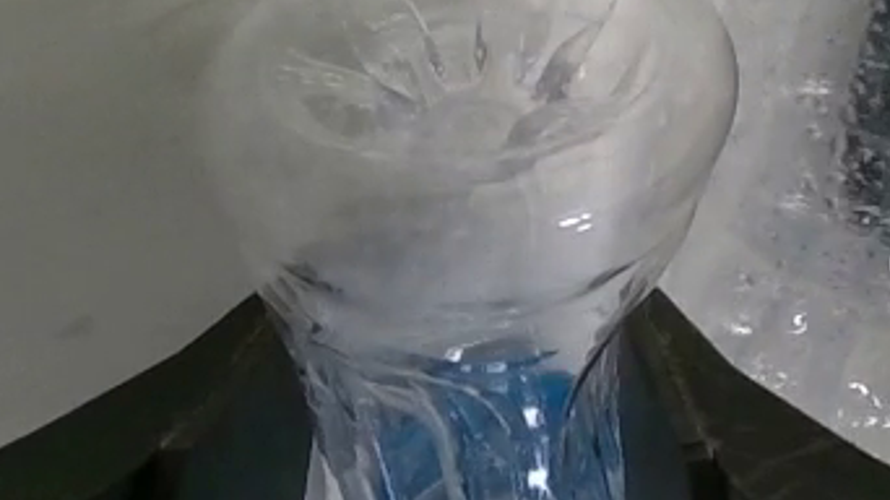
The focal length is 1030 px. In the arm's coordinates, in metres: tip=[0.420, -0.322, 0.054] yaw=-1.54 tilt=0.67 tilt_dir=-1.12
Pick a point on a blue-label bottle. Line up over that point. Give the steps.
Blue-label bottle: at (469, 334)
Going straight down, the gripper lands at: (469, 301)
Offset right in the picture ≈ -0.006 m
Offset up in the picture ≈ 0.004 m
Picture right, in the arm's axes = (cos(yaw), sin(yaw)) = (cos(-1.54), sin(-1.54)) = (0.031, -1.000)
Picture up, in the arm's axes = (-sin(yaw), cos(yaw)) = (1.000, 0.031)
Move = offset right * picture right + offset up * picture up = -0.006 * (0.031, -1.000) + 0.004 * (1.000, 0.031) = (0.004, 0.006) m
New position = tip + move = (0.420, -0.322) + (0.004, 0.006) = (0.424, -0.316) m
Length of the move = sqrt(0.004^2 + 0.006^2) = 0.007 m
Lined up before moving (within 0.02 m)? 0.007 < 0.02, so yes
